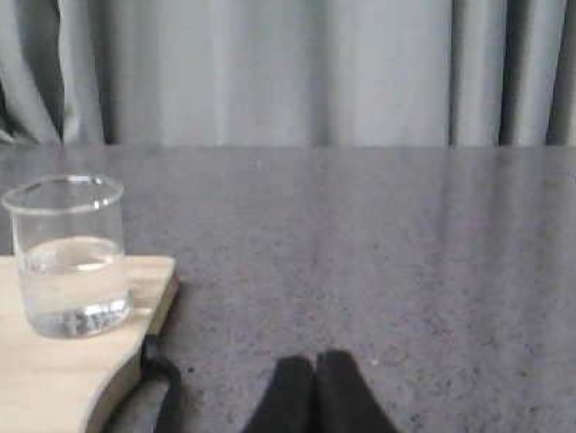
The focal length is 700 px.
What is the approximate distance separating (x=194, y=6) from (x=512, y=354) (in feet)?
1.570

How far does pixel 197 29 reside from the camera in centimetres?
68.0

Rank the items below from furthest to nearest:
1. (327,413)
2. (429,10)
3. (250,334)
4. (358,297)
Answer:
(429,10) > (358,297) > (250,334) > (327,413)

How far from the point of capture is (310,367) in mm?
108

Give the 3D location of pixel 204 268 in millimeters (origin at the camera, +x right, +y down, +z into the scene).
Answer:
(-50, 31, 420)

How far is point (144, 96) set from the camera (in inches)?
28.10

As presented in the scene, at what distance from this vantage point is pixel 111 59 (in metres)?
0.696

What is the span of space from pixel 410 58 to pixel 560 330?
390 mm

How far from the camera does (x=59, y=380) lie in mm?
278

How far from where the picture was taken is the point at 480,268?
414 millimetres

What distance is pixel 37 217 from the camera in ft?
0.966

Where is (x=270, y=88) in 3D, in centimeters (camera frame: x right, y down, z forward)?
(-1.7, -12.6, 69.3)

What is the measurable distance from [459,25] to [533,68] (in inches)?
3.33

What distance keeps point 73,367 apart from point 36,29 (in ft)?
1.545

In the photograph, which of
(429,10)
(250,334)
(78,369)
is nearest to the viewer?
(78,369)

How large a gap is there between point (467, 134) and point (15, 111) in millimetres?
446

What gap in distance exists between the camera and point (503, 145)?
69.6 centimetres

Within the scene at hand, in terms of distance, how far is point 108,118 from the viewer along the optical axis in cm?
71.6

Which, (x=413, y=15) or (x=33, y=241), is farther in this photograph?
(x=413, y=15)

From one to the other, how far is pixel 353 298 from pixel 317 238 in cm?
9.2

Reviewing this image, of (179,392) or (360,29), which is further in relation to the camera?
(360,29)

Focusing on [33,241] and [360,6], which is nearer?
[33,241]

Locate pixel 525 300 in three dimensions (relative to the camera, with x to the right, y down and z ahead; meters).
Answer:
(0.128, 0.045, 0.374)
